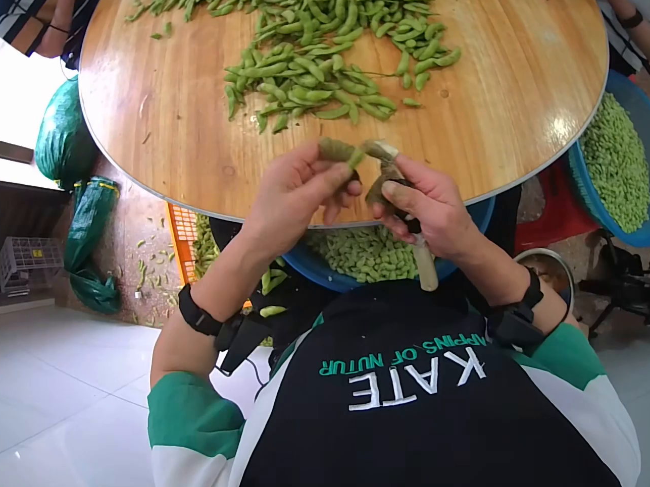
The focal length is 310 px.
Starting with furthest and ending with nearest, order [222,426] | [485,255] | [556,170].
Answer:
[556,170]
[485,255]
[222,426]

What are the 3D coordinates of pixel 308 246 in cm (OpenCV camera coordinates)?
(-3.1, 0.5, 58.0)

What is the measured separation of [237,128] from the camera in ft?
1.261

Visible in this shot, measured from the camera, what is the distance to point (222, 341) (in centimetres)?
30.2

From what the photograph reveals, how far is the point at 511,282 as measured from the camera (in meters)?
0.290

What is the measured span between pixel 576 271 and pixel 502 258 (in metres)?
1.160

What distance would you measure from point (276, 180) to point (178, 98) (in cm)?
28.3

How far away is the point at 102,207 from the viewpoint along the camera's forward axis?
123.4 centimetres

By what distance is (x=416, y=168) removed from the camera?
0.277 metres

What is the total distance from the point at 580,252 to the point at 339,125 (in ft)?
4.242

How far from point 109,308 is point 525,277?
4.978 ft

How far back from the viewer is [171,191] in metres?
0.395

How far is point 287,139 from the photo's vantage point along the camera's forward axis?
1.238 feet

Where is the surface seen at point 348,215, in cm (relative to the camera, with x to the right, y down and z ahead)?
(2.7, -3.3, 36.4)

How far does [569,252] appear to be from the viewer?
1021 millimetres

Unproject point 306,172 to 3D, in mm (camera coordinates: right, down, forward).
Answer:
(-17, -65, 281)

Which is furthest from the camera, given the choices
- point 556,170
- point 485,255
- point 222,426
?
point 556,170

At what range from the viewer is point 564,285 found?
0.962 meters

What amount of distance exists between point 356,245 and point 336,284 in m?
0.076

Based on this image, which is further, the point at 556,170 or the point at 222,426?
the point at 556,170

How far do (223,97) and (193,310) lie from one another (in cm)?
29.0

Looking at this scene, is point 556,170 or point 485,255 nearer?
point 485,255
